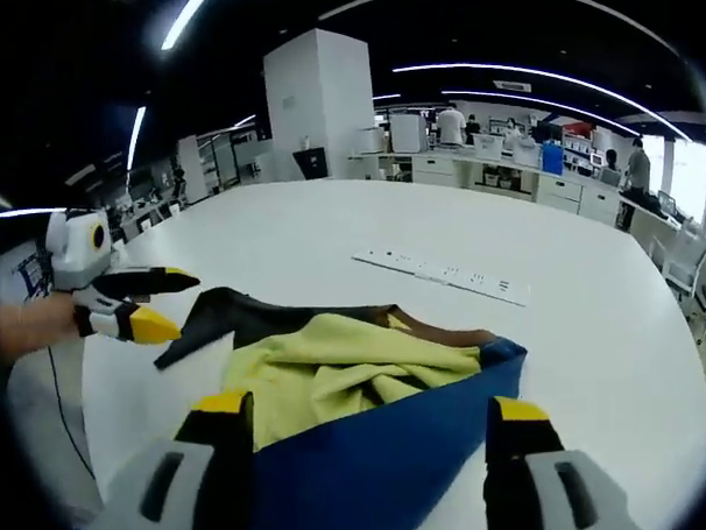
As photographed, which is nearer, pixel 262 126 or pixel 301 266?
pixel 301 266

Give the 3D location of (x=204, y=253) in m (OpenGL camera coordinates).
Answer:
(-0.409, 0.039, -0.587)

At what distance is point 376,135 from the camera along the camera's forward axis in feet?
7.665

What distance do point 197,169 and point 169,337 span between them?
6.799m

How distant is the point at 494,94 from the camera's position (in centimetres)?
417.7

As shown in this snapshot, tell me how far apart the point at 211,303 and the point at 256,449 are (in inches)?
9.48

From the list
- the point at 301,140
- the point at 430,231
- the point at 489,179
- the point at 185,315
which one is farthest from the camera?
the point at 489,179

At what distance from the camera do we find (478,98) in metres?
4.500

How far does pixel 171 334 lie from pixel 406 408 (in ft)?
0.624

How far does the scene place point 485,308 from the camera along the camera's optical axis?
283 mm

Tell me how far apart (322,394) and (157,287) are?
23.1cm

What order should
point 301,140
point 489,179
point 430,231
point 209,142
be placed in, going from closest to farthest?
1. point 430,231
2. point 301,140
3. point 489,179
4. point 209,142

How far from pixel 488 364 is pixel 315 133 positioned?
293.6 centimetres

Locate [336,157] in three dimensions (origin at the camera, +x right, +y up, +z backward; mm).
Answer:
(-207, 1257, -2676)

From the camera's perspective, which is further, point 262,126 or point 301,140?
point 262,126

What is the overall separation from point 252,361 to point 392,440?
0.184m

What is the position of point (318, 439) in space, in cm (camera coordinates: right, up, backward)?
(-2.3, -11.0, -12.5)

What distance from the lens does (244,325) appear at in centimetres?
29.5

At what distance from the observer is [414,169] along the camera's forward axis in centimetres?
216.6

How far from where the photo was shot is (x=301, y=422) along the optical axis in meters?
0.179

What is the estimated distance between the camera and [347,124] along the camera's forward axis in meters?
2.667

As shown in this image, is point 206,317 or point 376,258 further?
point 376,258

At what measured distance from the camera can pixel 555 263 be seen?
344 millimetres
